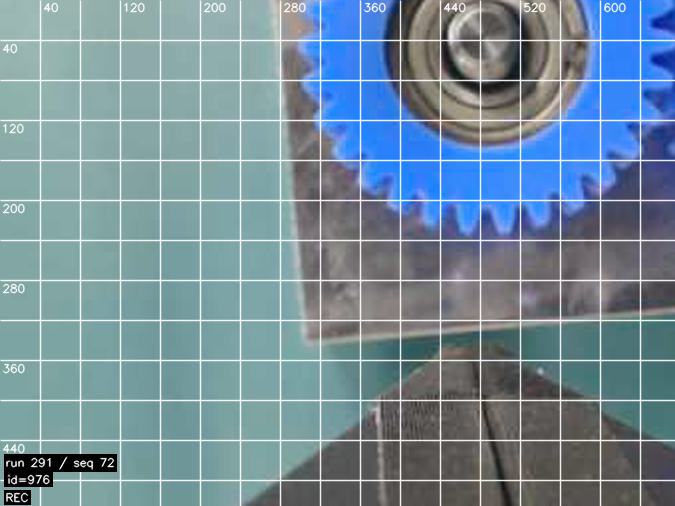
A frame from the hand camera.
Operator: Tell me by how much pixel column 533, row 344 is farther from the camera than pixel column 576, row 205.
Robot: about 3 inches
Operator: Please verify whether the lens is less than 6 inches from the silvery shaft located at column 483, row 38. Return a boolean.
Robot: false
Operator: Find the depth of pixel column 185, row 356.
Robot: about 12 inches
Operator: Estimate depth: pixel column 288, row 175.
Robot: about 12 inches
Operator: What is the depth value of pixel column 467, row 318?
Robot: about 10 inches
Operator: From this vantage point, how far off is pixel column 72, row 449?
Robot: about 12 inches
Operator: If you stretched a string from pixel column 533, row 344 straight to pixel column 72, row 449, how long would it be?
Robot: about 4 inches
